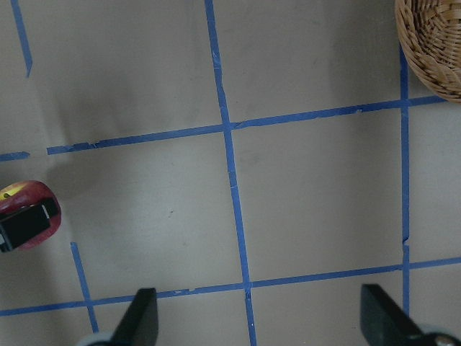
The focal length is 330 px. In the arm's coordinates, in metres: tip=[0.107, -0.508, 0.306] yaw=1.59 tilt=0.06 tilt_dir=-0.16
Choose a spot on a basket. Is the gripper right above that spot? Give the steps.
Basket: pixel (428, 23)
Going straight down, the gripper lands at: (244, 180)
Offset right in the image ~ 0.226 m
Offset up in the image ~ 0.191 m
Image right, in the arm's axes = (cos(yaw), sin(yaw)) = (cos(1.59), sin(1.59)) = (-0.019, 1.000)
Image up, in the arm's axes = (-sin(yaw), cos(yaw)) = (-1.000, -0.019)
Move = offset right * image right + offset up * image up = 0.226 * (-0.019, 1.000) + 0.191 * (-1.000, -0.019) = (-0.195, 0.222) m
New position = tip + move = (0.107, -0.508) + (-0.195, 0.222) = (-0.088, -0.286) m
Length of the move = sqrt((-0.195)**2 + 0.222**2) = 0.295 m
Lined up (within 0.02 m)? 0.295 >= 0.02, so no
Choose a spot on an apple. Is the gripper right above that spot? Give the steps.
Apple: pixel (24, 194)
Going straight down, the gripper lands at: (244, 180)
Offset right in the image ~ -0.250 m
Offset up in the image ~ 0.007 m, after correcting for the viewing angle (in raw pixels, the point is below the landing spot)
Image right, in the arm's axes = (cos(yaw), sin(yaw)) = (cos(1.59), sin(1.59)) = (-0.019, 1.000)
Image up, in the arm's axes = (-sin(yaw), cos(yaw)) = (-1.000, -0.019)
Move = offset right * image right + offset up * image up = -0.250 * (-0.019, 1.000) + 0.007 * (-1.000, -0.019) = (-0.002, -0.250) m
New position = tip + move = (0.107, -0.508) + (-0.002, -0.250) = (0.105, -0.758) m
Length of the move = sqrt((-0.002)**2 + (-0.250)**2) = 0.250 m
Lined up (within 0.02 m)? 0.250 >= 0.02, so no
